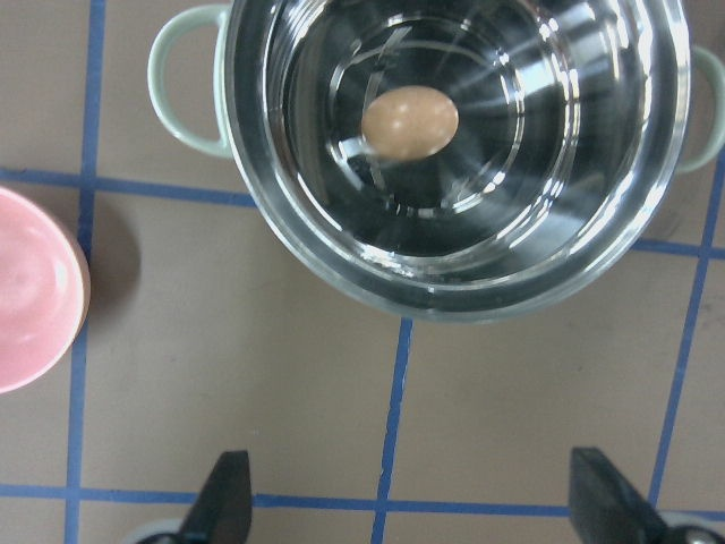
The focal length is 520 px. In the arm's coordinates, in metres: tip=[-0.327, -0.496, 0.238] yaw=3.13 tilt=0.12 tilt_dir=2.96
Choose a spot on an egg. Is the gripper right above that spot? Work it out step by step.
Egg: pixel (411, 121)
Spot straight below the gripper: (344, 312)
Gap right in the picture ≈ 0.035 m
Gap up in the picture ≈ 0.126 m
Picture right, in the arm's axes = (cos(yaw), sin(yaw)) = (cos(3.13), sin(3.13)) = (-1.000, 0.012)
Picture up, in the arm's axes = (-sin(yaw), cos(yaw)) = (-0.012, -1.000)
Move = gap right × picture right + gap up × picture up = 0.035 × (-1.000, 0.012) + 0.126 × (-0.012, -1.000) = (-0.037, -0.126) m
New position = tip + move = (-0.327, -0.496) + (-0.037, -0.126) = (-0.364, -0.622) m
Length of the move = √((-0.037)² + (-0.126)²) = 0.131 m
Lined up (within 0.02 m)? 0.131 ≥ 0.02, so no
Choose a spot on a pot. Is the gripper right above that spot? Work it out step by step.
Pot: pixel (492, 227)
Spot straight below the gripper: (344, 312)
Gap right in the picture ≈ 0.092 m
Gap up in the picture ≈ 0.064 m
Picture right, in the arm's axes = (cos(yaw), sin(yaw)) = (cos(3.13), sin(3.13)) = (-1.000, 0.012)
Picture up, in the arm's axes = (-sin(yaw), cos(yaw)) = (-0.012, -1.000)
Move = gap right × picture right + gap up × picture up = 0.092 × (-1.000, 0.012) + 0.064 × (-0.012, -1.000) = (-0.093, -0.063) m
New position = tip + move = (-0.327, -0.496) + (-0.093, -0.063) = (-0.420, -0.559) m
Length of the move = √((-0.093)² + (-0.063)²) = 0.112 m
Lined up (within 0.02 m)? 0.112 ≥ 0.02, so no
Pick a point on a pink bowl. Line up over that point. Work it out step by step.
Pink bowl: pixel (43, 266)
Spot straight below the gripper: (344, 312)
Gap right in the picture ≈ -0.199 m
Gap up in the picture ≈ 0.040 m
Picture right, in the arm's axes = (cos(yaw), sin(yaw)) = (cos(3.13), sin(3.13)) = (-1.000, 0.012)
Picture up, in the arm's axes = (-sin(yaw), cos(yaw)) = (-0.012, -1.000)
Move = gap right × picture right + gap up × picture up = -0.199 × (-1.000, 0.012) + 0.040 × (-0.012, -1.000) = (0.199, -0.042) m
New position = tip + move = (-0.327, -0.496) + (0.199, -0.042) = (-0.128, -0.538) m
Length of the move = √(0.199² + (-0.042)²) = 0.203 m
Lined up to begin with (within 0.02 m)? 0.203 ≥ 0.02, so no
